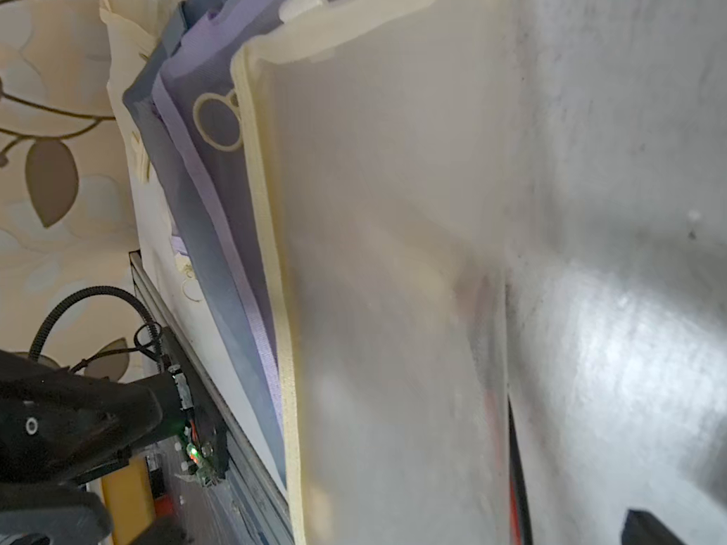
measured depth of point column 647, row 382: 10.4 cm
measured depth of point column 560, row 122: 10.7 cm
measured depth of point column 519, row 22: 11.0 cm
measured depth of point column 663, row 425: 10.3 cm
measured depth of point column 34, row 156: 67.3 cm
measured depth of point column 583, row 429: 12.0 cm
